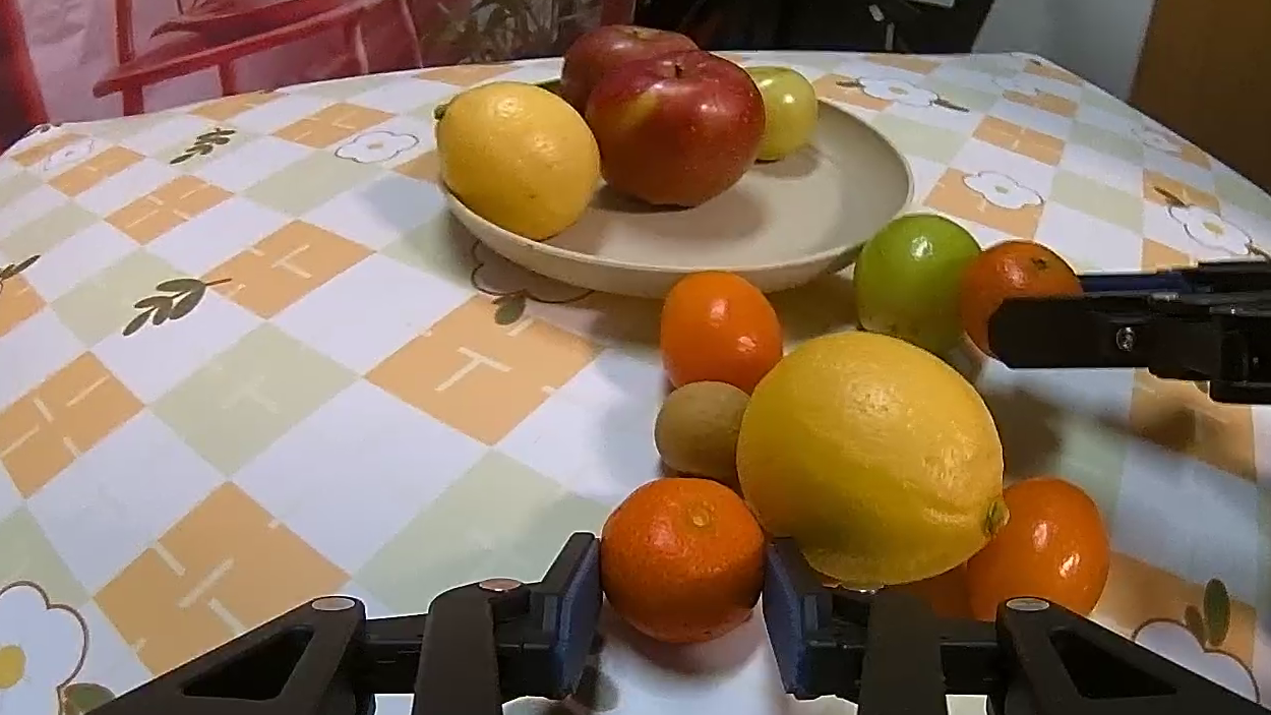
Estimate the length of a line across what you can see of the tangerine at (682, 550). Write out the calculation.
Actual size ~ 3.4 cm
Edge pixels: (682, 477), (682, 645)
Size in pixels = 645 - 477 = 168 px
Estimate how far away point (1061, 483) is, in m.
0.16
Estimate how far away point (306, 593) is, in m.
0.17
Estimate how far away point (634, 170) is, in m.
0.28
